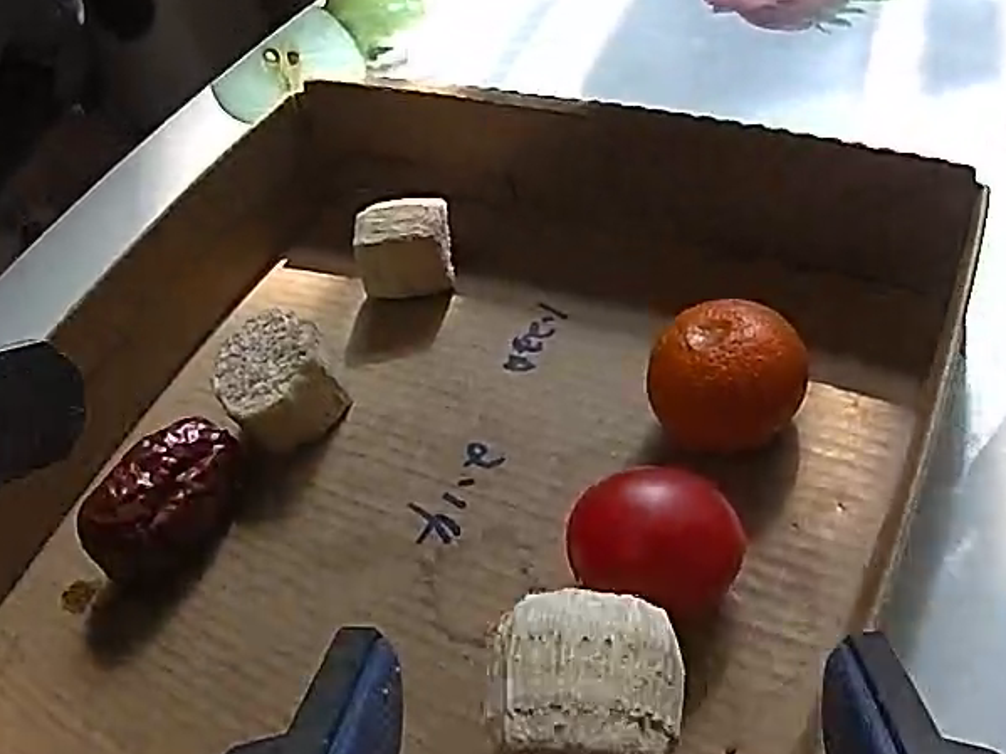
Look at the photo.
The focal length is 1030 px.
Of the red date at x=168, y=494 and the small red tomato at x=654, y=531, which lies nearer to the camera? The small red tomato
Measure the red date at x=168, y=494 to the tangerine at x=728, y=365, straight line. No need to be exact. 5 inches
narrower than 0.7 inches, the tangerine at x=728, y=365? No
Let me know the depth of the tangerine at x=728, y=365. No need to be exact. 8 inches
